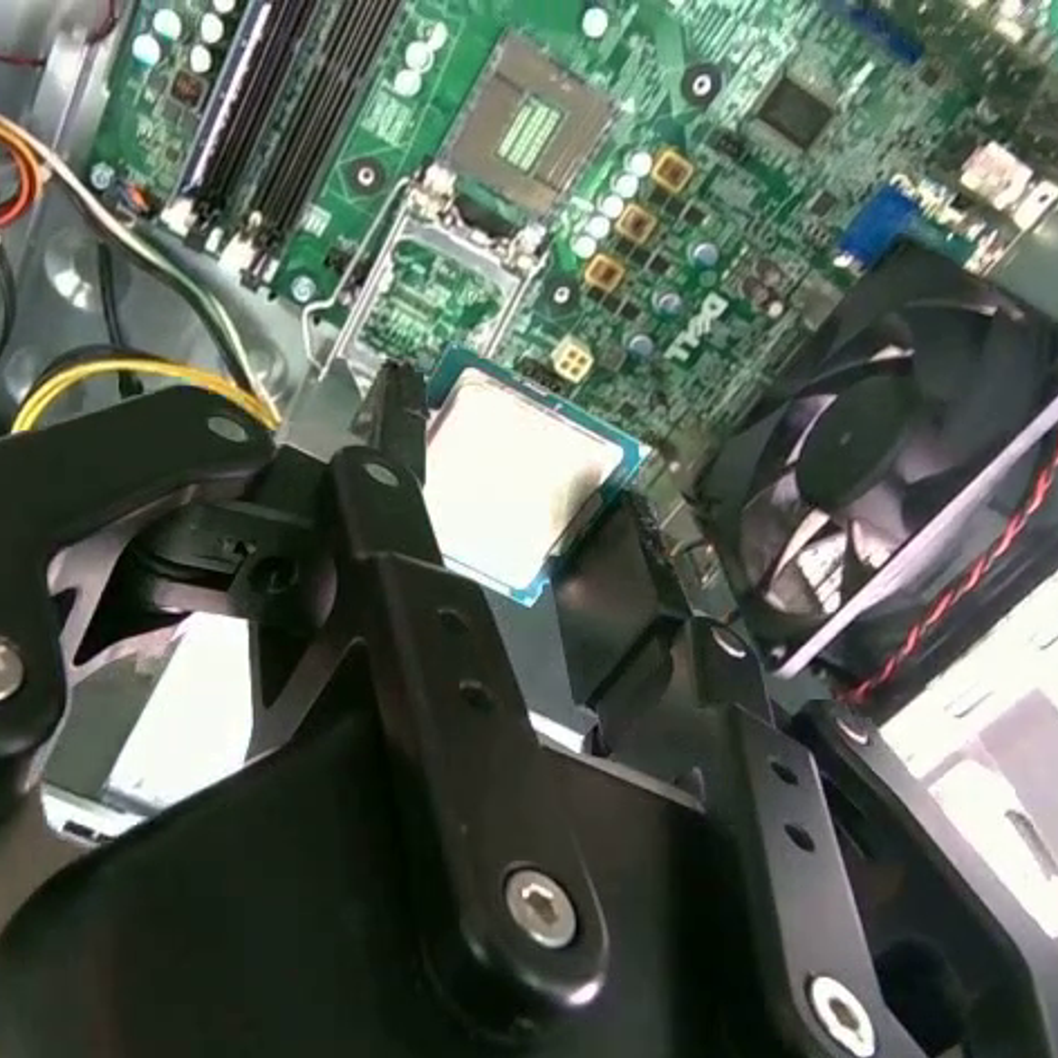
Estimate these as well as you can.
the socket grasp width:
4.1 cm
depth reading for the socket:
27.2 cm
